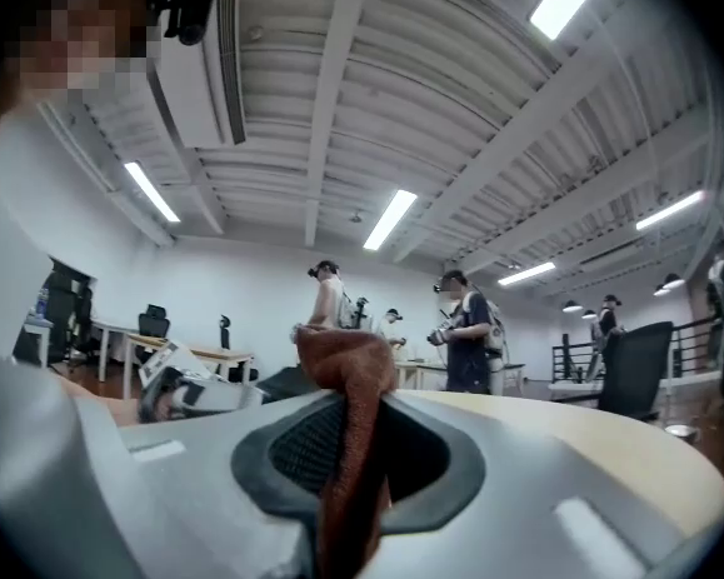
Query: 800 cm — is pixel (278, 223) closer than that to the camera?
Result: Yes
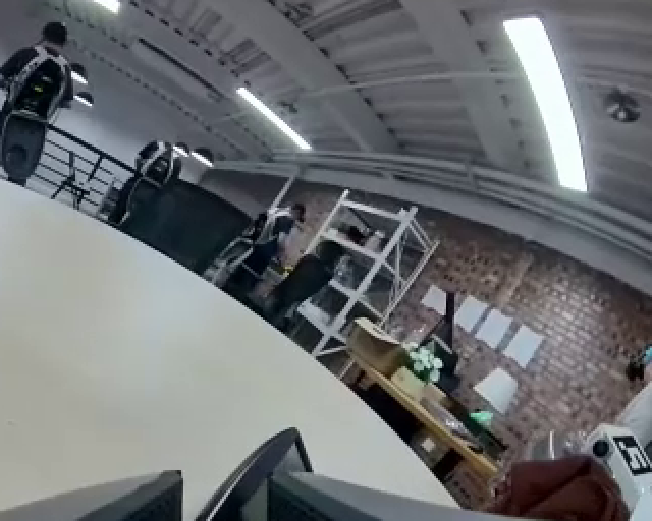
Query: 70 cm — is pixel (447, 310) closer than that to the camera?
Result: No
